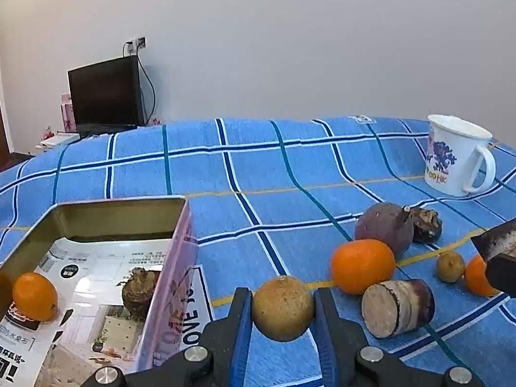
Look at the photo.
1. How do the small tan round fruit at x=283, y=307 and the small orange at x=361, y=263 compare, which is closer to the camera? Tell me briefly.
The closer one is the small tan round fruit.
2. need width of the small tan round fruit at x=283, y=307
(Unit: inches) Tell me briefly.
The small tan round fruit at x=283, y=307: about 1.0 inches.
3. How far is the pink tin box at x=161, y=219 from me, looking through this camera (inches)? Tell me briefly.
Depth: 10.0 inches.
